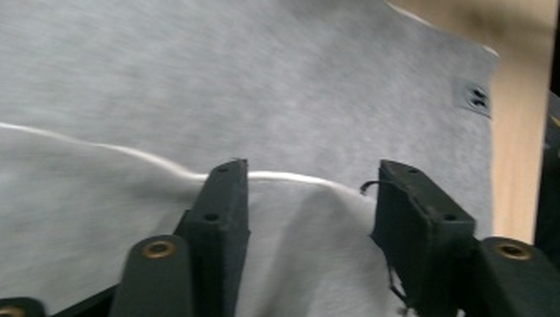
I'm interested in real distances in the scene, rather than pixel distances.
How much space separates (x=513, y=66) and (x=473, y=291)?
203 mm

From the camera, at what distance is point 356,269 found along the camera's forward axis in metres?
0.136

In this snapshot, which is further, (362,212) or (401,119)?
(401,119)

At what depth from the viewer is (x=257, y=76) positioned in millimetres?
163

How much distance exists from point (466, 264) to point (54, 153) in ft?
0.414

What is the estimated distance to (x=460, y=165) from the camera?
17.4cm

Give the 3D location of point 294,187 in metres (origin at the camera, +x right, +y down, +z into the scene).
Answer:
(0.006, 0.011, 0.144)

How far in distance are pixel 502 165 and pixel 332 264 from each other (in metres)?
0.111

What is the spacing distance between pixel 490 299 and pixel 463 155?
130mm

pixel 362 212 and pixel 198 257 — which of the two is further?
pixel 362 212

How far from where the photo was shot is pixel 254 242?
0.425ft

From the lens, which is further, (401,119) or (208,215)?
(401,119)

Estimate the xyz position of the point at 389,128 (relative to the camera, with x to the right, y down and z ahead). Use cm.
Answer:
(5.2, -1.4, 17.2)

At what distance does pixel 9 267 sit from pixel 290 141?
0.104 meters

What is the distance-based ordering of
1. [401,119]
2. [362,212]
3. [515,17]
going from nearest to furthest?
1. [362,212]
2. [401,119]
3. [515,17]

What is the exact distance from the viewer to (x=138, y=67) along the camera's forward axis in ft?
0.479

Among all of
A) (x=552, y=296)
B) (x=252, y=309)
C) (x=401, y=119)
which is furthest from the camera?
(x=401, y=119)

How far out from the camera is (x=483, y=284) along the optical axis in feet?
0.214

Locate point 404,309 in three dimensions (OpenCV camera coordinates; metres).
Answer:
(0.046, 0.056, 0.132)

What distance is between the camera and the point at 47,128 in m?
0.125

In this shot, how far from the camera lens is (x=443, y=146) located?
17.6 centimetres

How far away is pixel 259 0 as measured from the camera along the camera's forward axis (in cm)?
18.4

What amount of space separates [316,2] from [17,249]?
17.2 cm
